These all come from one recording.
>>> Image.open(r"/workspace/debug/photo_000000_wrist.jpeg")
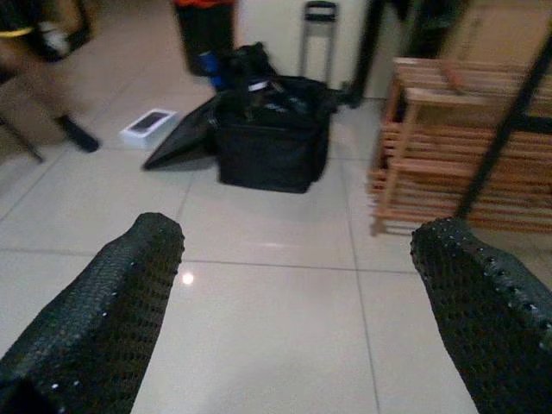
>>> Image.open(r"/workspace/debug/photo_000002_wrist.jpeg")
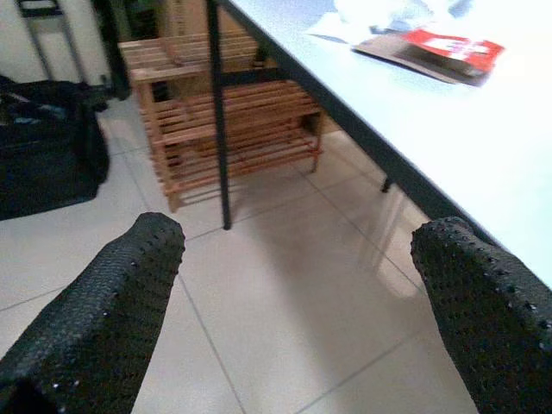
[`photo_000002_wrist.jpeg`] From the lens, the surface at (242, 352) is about 777 mm away.
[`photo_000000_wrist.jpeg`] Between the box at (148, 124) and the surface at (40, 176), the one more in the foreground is the surface at (40, 176).
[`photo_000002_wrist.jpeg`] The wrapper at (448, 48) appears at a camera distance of 247 mm.
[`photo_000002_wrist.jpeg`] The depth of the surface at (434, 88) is 231 mm.
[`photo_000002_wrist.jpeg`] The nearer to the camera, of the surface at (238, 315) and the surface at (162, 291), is the surface at (162, 291).
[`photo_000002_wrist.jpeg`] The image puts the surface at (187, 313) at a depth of 834 mm.
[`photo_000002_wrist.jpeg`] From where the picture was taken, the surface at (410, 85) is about 233 mm away.
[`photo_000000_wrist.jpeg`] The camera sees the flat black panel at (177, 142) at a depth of 1171 mm.
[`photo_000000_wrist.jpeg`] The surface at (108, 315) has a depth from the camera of 60 mm.
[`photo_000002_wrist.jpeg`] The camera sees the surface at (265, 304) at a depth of 859 mm.
